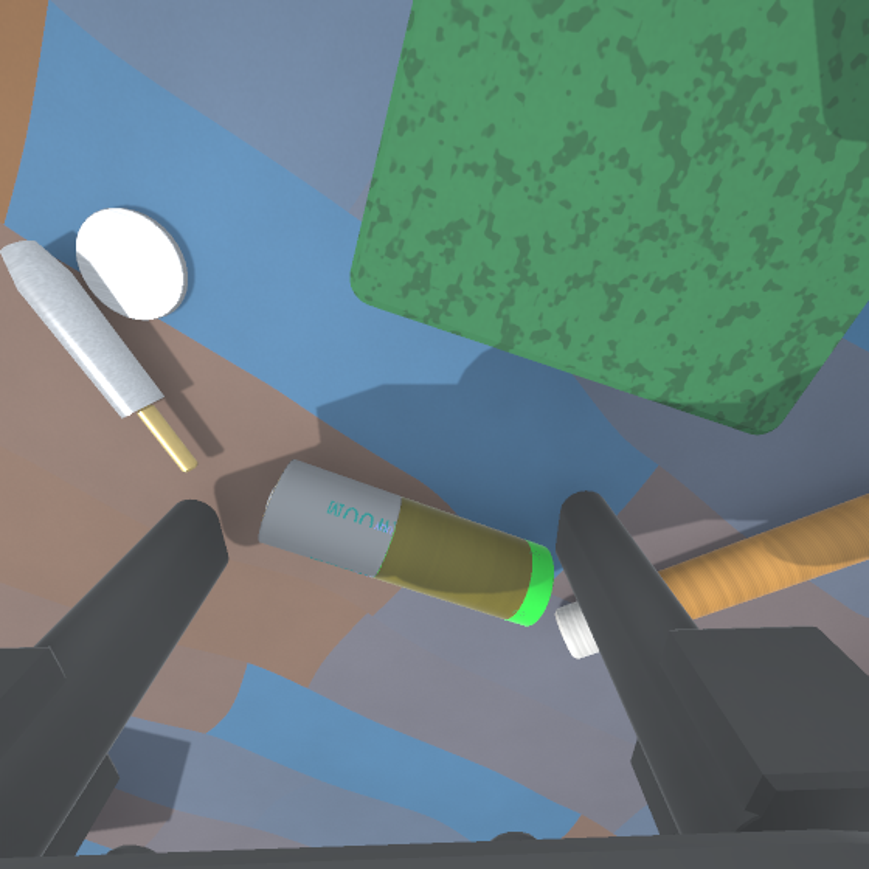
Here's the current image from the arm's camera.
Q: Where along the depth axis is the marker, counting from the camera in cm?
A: 10.6 cm
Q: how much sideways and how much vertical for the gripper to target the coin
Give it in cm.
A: Left 5.3 cm and up 6.5 cm
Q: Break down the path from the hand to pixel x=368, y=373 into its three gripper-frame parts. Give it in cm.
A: Left 0.4 cm, up 4.1 cm and forward 0.7 cm
